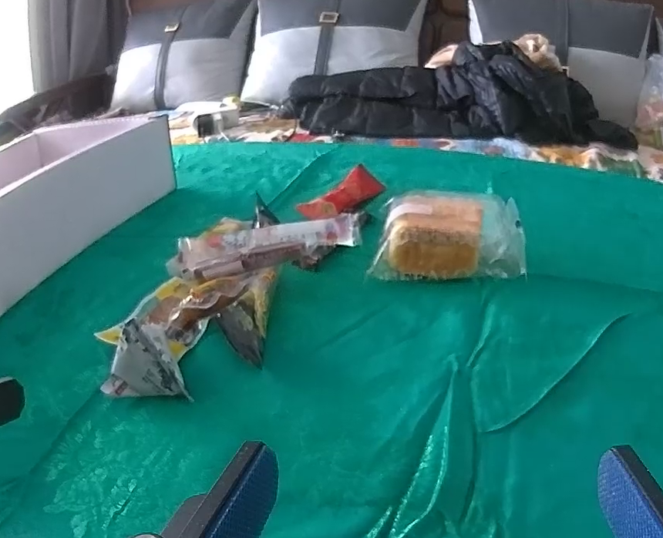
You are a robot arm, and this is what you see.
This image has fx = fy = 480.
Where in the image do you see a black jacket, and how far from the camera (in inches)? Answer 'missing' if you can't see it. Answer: (440, 100), 42.7 in
